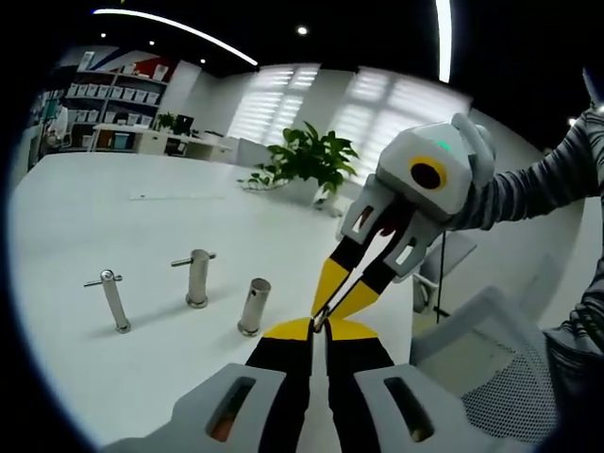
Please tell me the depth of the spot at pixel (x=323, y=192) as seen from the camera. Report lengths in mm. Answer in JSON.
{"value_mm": 1016}
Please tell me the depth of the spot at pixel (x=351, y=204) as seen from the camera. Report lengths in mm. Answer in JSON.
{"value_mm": 164}
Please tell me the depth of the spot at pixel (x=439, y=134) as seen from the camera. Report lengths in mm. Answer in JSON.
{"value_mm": 100}
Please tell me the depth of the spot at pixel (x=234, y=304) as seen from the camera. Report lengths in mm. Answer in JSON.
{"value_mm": 213}
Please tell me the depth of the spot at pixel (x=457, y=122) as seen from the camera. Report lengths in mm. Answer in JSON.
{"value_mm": 109}
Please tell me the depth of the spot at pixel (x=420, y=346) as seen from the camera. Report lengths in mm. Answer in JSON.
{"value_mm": 246}
